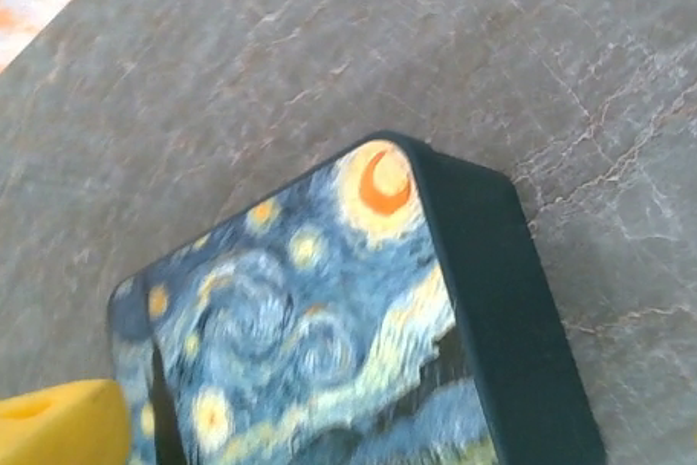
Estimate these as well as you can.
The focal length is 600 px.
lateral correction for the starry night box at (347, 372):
left
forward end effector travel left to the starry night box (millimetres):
71
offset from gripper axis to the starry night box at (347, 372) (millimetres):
20 to the left and 60 down
